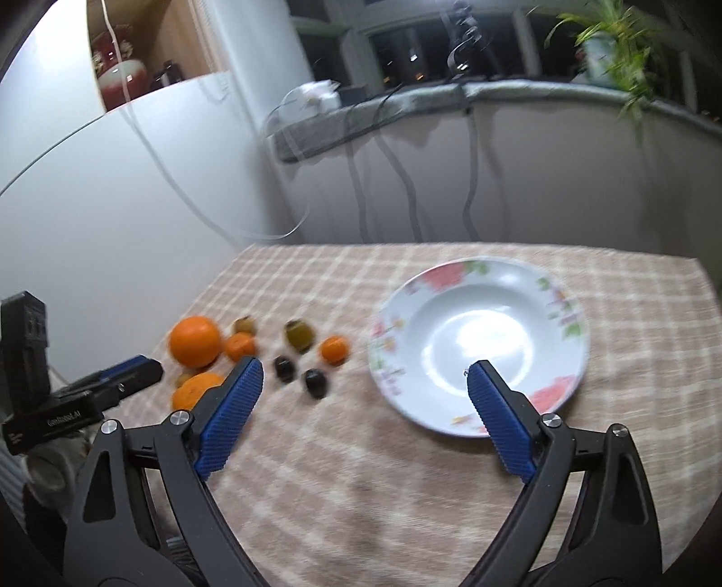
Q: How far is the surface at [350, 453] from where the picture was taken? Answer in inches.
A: About 7.2 in.
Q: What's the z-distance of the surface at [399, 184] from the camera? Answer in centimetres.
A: Its depth is about 51.2 cm.
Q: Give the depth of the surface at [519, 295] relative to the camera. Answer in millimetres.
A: Maybe 230 mm.
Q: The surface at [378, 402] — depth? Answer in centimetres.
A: I'd estimate 21.4 cm.
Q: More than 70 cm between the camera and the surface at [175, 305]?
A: No
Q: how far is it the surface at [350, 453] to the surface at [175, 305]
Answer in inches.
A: Looks like 16.2 in.
